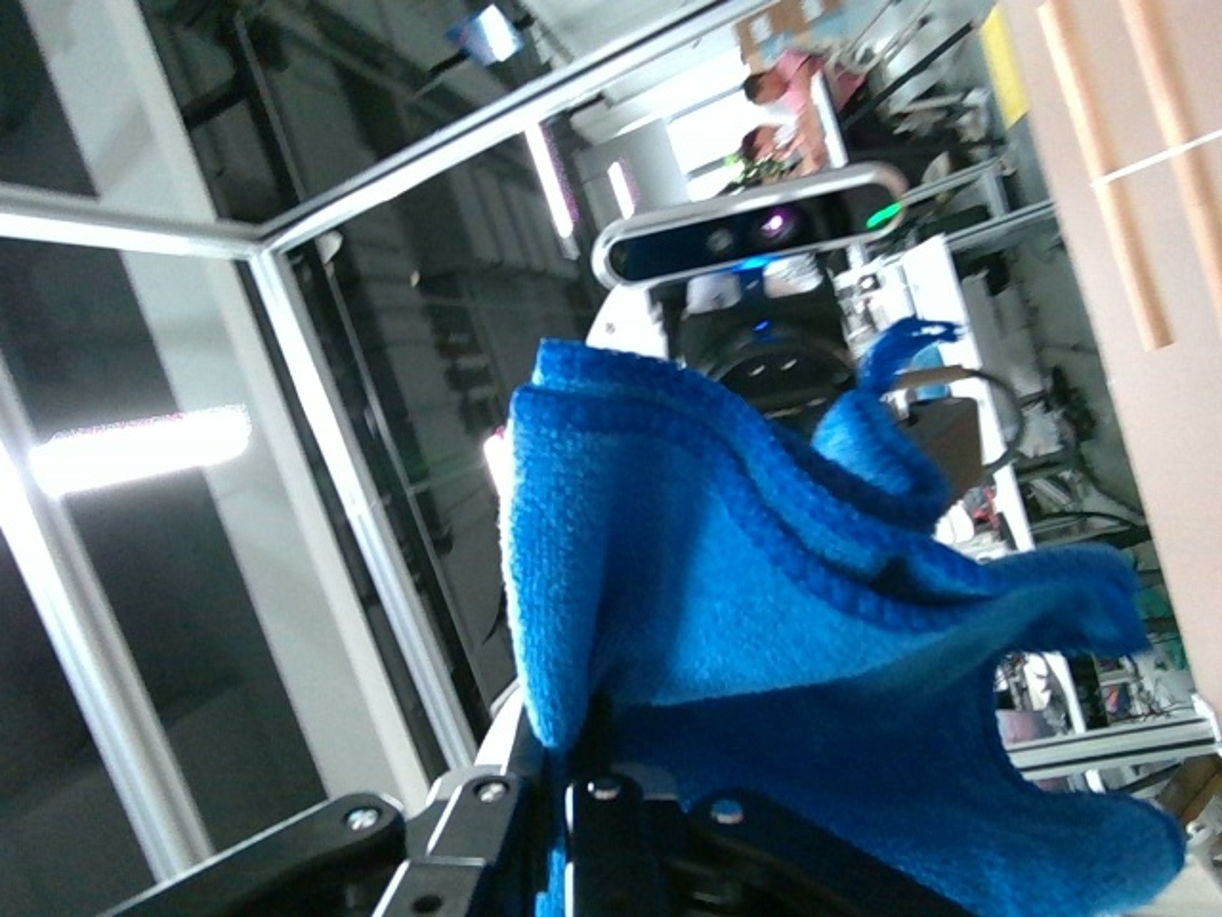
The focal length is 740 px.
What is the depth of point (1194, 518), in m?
0.836
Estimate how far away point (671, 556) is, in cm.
13.9
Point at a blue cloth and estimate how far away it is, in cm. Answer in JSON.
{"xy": [739, 581], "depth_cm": 13.9}
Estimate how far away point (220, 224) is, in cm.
115.5
